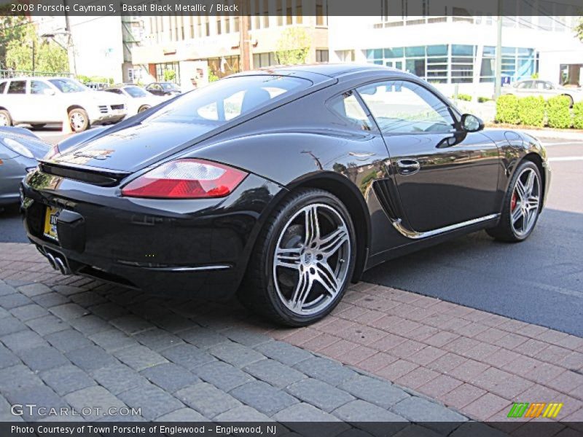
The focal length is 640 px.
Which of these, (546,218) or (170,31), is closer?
(546,218)

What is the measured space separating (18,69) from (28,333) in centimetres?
5659

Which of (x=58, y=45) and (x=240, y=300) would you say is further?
(x=58, y=45)

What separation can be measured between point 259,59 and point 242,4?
3105cm

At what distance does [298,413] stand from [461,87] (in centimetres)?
4281

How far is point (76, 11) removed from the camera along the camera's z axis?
7031 cm

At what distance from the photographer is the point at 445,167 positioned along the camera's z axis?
4492 mm

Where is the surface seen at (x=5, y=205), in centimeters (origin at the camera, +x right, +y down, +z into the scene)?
(-311, -15, 693)

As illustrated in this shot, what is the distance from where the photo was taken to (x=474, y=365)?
3117mm

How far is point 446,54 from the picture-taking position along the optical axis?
42.4 metres

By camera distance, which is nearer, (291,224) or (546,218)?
(291,224)

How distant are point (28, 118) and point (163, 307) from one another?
19.9 m

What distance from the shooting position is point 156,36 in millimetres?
67125

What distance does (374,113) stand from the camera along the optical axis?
4281 millimetres

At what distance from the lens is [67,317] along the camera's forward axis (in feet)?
12.4

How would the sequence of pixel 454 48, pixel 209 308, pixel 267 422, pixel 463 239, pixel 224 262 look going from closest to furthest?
pixel 267 422
pixel 224 262
pixel 209 308
pixel 463 239
pixel 454 48

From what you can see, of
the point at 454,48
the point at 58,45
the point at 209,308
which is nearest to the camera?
the point at 209,308

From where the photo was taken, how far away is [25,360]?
322 cm

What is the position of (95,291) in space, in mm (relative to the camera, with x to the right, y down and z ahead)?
(-1300, 487, 4227)

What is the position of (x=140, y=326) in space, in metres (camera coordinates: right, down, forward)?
(-0.87, 0.62, 3.65)

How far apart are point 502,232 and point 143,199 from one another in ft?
10.8

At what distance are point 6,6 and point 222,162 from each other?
45.3 metres

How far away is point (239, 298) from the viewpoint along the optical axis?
3553mm
